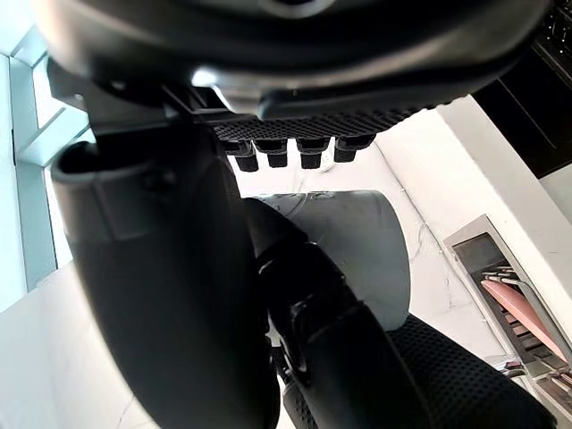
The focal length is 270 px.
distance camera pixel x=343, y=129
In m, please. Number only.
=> 0.088
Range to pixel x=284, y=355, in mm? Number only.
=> 86
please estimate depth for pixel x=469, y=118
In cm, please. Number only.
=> 32.2
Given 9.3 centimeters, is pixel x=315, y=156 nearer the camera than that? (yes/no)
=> No.
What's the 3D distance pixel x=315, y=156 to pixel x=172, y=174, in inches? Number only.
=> 3.8
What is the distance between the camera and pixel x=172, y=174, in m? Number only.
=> 0.048
